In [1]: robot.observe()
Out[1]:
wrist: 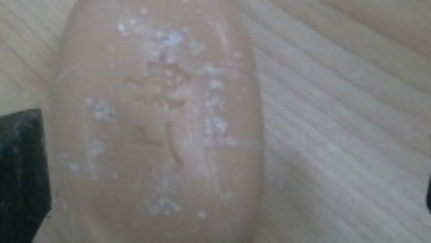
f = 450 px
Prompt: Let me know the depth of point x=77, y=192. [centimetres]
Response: 11.3 cm.

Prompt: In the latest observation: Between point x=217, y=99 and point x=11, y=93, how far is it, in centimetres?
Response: 6.8 cm.

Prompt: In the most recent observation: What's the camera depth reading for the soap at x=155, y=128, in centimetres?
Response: 11.4 cm.

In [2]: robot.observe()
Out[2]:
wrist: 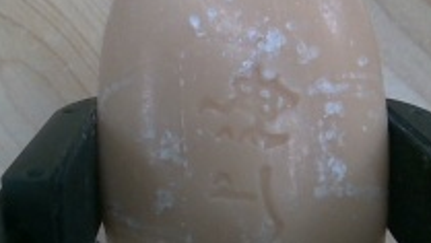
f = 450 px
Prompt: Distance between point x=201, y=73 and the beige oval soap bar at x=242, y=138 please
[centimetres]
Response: 1.3 cm.

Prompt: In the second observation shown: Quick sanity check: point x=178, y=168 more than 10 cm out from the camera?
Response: No.

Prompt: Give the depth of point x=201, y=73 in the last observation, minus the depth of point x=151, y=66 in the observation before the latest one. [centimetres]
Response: -4.0 cm.

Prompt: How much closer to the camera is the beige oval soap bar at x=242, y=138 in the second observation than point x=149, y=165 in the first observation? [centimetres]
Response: 3.7 cm.

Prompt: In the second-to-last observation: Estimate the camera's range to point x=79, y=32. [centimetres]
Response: 11.9 cm.

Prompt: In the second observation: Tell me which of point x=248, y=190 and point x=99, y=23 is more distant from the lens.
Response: Point x=99, y=23.

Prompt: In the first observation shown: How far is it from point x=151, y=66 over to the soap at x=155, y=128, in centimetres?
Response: 1.6 cm.

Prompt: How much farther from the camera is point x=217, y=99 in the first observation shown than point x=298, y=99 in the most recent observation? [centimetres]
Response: 4.1 cm.

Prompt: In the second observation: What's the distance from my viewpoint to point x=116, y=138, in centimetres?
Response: 8.1 cm.

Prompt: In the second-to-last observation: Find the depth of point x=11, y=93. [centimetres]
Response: 13.9 cm.

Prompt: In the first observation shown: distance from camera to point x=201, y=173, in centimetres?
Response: 11.4 cm.

